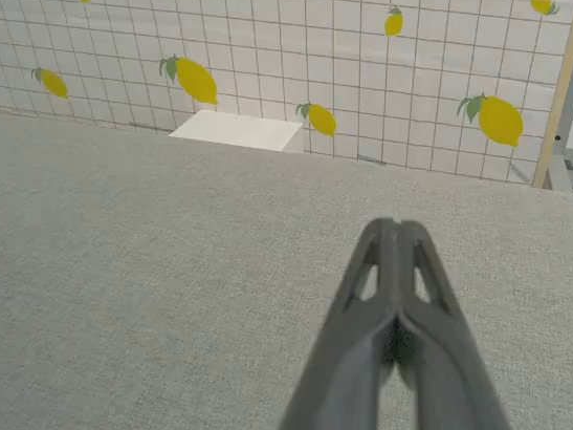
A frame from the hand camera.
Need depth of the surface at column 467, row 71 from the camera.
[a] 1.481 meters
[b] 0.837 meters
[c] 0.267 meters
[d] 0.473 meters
b
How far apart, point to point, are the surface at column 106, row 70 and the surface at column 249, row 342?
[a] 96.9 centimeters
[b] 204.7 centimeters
a
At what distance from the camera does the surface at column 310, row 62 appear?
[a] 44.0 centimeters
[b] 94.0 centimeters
b
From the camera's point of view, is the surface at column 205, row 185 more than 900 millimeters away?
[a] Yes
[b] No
b
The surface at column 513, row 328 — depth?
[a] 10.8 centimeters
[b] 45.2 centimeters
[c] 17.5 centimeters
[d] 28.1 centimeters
d
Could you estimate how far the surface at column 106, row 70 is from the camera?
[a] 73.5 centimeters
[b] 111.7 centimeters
b
